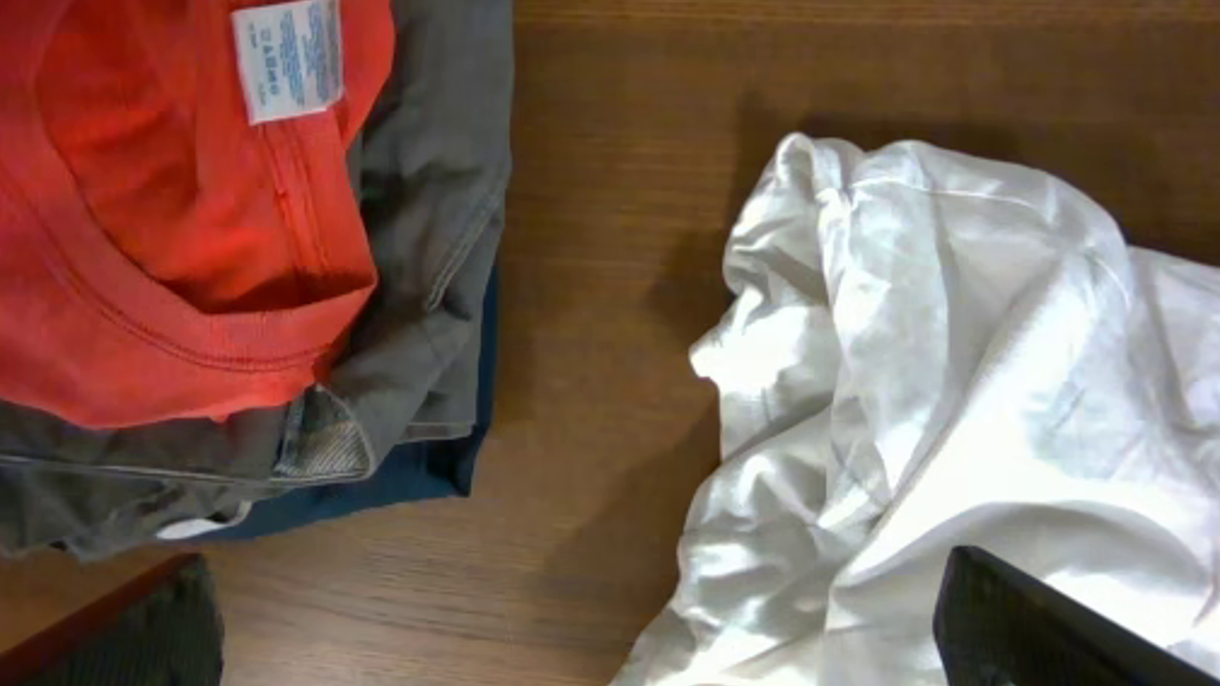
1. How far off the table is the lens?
~0.324 m
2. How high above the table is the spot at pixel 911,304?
~0.041 m
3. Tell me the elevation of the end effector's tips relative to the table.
~0.233 m
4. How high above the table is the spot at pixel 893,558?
~0.050 m
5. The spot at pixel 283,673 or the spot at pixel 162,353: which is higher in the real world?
the spot at pixel 162,353
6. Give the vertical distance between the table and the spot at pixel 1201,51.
~0.000 m
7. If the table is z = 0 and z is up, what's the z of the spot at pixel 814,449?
~0.025 m
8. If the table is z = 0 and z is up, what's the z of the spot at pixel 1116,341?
~0.044 m
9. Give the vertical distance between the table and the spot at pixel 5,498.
~0.072 m
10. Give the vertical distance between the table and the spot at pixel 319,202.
~0.084 m
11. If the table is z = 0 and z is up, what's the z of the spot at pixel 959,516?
~0.047 m
